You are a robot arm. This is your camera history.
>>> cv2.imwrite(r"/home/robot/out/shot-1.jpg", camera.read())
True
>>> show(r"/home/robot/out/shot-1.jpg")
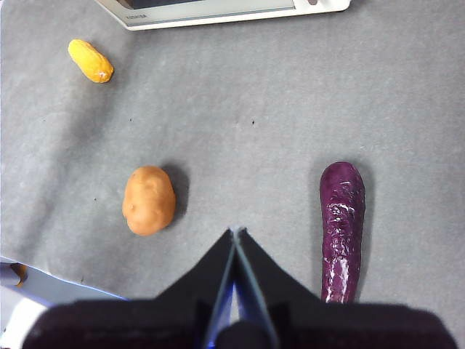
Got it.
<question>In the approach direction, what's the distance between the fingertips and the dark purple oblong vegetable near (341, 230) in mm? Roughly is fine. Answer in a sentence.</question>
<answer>The gripper's remaining advance to be level with the dark purple oblong vegetable near (341, 230) is 154 mm.</answer>
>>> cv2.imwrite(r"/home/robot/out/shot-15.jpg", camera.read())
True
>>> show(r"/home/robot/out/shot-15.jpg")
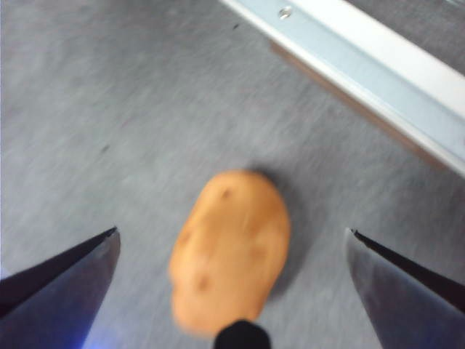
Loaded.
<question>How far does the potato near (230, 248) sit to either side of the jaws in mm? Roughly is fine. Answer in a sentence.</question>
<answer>Relative to the jaws, the side-to-side position of the potato near (230, 248) is 4 mm to the left.</answer>
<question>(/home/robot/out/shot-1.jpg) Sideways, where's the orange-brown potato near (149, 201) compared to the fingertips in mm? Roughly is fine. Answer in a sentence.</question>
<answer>To line the gripper up with the orange-brown potato near (149, 201), it needs to move 108 mm to the left.</answer>
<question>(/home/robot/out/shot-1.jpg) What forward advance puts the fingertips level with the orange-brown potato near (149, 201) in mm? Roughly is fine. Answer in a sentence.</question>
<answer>The forward offset of the orange-brown potato near (149, 201) from the gripper's fingertips along the tool axis is 245 mm.</answer>
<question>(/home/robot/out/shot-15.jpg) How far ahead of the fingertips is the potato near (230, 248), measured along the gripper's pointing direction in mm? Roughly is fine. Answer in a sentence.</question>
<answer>For the fingertips to be even with the potato near (230, 248), the arm must advance 27 mm.</answer>
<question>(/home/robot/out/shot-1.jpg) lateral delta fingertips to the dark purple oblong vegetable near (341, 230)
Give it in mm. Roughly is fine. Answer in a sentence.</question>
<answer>The arm's lateral step to align the jaws with the dark purple oblong vegetable near (341, 230) is 98 mm to the right.</answer>
